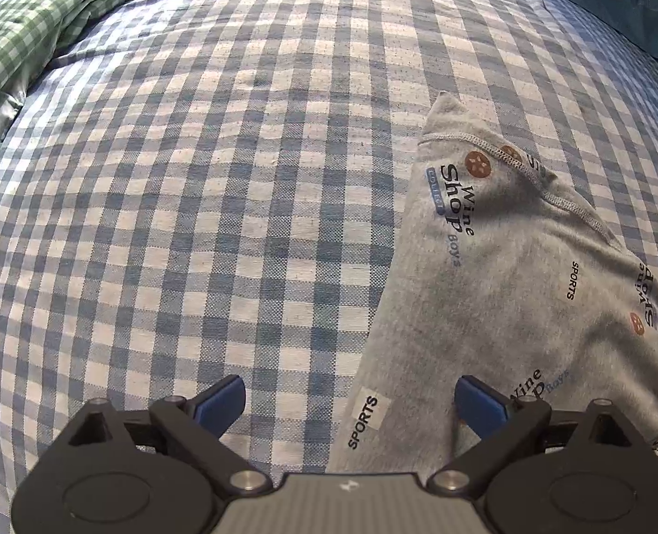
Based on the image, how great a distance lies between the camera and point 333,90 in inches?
9.56

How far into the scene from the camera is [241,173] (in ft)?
0.71

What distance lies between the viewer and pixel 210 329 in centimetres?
18.1

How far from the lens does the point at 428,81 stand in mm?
257

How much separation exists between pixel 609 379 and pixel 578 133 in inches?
9.61

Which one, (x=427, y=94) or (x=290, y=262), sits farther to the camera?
(x=427, y=94)

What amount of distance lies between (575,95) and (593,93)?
0.169 feet

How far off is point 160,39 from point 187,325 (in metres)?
0.29

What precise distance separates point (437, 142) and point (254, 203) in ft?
0.39

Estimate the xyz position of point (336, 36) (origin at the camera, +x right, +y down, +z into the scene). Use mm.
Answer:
(4, -215, 270)

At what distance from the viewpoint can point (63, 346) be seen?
16.9 centimetres

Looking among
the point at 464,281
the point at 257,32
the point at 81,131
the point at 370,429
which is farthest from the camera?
the point at 257,32

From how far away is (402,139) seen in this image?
9.12 inches

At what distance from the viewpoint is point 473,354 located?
6.22 inches

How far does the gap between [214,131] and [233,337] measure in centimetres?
14.7

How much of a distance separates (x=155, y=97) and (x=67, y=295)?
0.17 m

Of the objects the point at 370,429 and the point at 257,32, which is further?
the point at 257,32

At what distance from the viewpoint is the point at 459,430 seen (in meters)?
0.15

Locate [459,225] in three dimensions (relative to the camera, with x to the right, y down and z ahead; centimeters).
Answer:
(7.0, -2.3, 17.8)

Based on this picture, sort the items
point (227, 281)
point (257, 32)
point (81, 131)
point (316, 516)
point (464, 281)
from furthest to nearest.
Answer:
1. point (257, 32)
2. point (81, 131)
3. point (227, 281)
4. point (464, 281)
5. point (316, 516)

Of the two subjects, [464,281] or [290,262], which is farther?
[290,262]

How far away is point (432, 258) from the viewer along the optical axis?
166 millimetres

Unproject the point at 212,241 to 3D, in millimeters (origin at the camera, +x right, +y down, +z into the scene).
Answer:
(-70, -16, 199)
